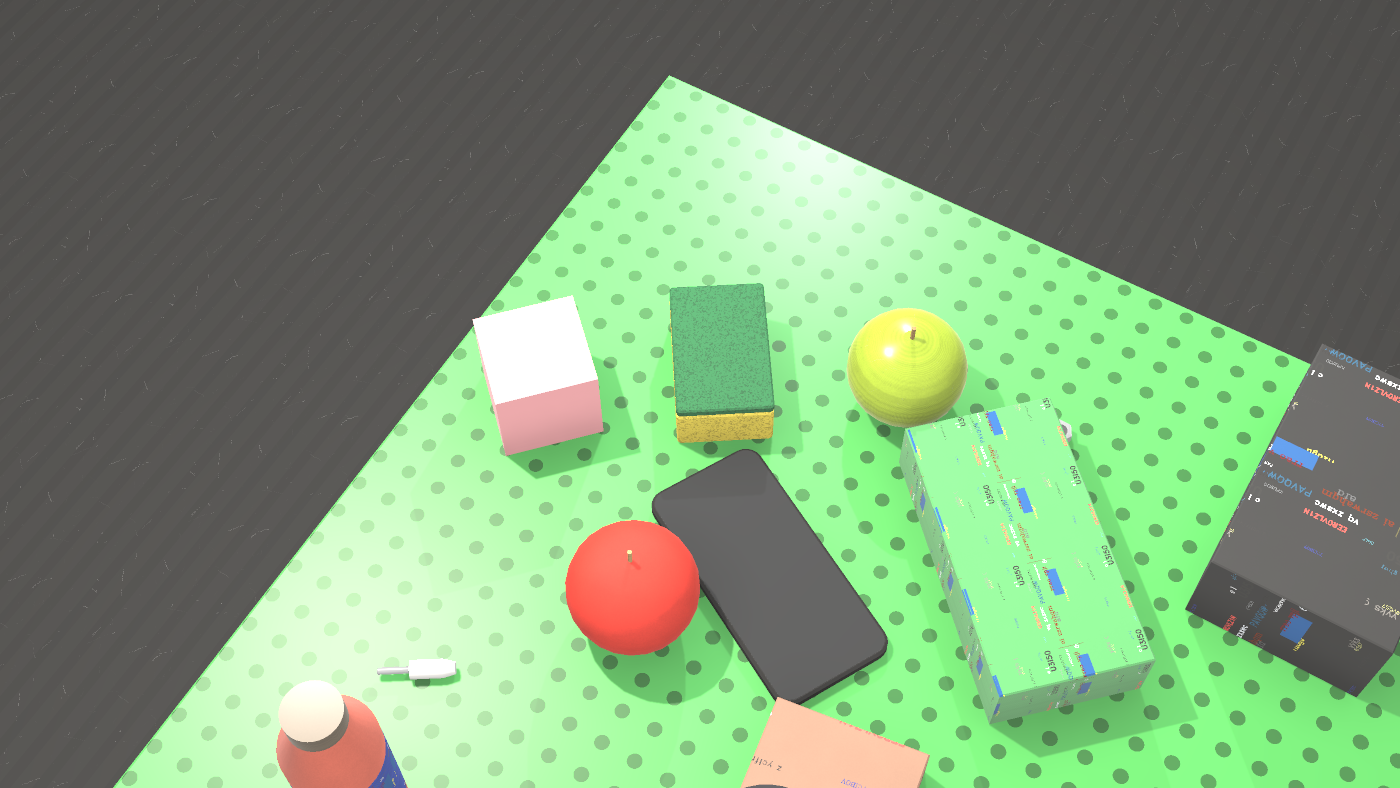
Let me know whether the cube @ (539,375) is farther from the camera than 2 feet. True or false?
true
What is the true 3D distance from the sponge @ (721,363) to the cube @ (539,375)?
0.4 feet
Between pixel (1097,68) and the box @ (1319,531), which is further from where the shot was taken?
pixel (1097,68)
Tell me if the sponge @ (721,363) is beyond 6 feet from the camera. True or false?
false
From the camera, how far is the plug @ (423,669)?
3.2 feet
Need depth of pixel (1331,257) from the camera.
6.3 feet
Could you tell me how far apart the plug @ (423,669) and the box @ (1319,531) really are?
1.6 feet
